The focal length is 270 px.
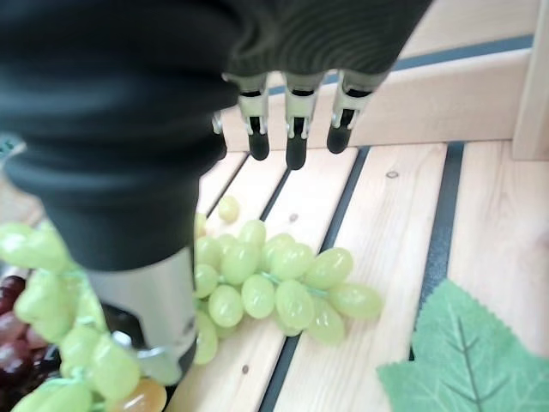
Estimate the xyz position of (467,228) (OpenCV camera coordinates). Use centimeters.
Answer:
(14.4, 0.7, 18.9)

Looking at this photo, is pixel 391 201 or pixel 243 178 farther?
pixel 243 178

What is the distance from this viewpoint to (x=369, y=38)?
0.066 meters

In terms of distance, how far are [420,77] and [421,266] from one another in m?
0.144

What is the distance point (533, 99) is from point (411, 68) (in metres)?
0.082

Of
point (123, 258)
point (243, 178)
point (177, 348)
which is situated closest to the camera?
point (123, 258)

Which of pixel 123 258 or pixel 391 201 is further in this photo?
pixel 391 201

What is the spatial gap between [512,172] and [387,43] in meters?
0.201

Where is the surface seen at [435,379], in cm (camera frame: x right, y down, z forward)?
(9.4, 8.7, 14.6)

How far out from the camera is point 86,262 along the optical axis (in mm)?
64

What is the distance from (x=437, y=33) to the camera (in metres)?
0.188

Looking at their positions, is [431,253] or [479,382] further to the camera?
[431,253]

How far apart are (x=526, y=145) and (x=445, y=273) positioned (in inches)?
4.55

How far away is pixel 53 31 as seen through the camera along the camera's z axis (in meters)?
0.037

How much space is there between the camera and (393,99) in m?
0.231

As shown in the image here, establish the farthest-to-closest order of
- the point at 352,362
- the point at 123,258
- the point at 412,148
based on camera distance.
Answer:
the point at 412,148, the point at 352,362, the point at 123,258

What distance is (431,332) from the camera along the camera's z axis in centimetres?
15.8

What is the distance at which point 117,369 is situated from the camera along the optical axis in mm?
140

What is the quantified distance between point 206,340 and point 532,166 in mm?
266

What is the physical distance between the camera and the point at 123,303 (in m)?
0.071

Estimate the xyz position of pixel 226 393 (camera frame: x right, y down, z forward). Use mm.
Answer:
(-24, 122, 191)

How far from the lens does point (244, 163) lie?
0.350 metres

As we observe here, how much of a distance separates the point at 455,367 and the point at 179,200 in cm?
17.0
